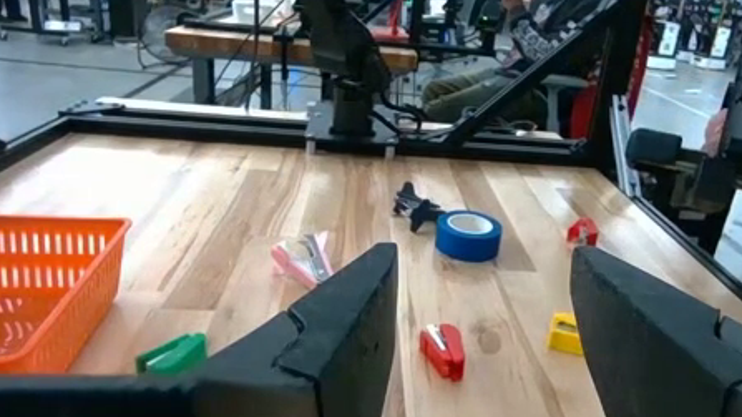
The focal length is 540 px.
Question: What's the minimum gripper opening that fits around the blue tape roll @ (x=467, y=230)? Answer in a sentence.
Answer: The breadth of the blue tape roll @ (x=467, y=230) is about 5.9 cm.

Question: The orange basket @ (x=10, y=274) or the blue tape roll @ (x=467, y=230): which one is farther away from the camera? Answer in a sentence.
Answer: Between the orange basket @ (x=10, y=274) and the blue tape roll @ (x=467, y=230), the object deeper in the scene is the blue tape roll.

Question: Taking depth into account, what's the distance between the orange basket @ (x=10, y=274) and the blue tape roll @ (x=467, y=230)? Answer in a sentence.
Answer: The distance separating the orange basket @ (x=10, y=274) and the blue tape roll @ (x=467, y=230) is roughly 36.2 cm.

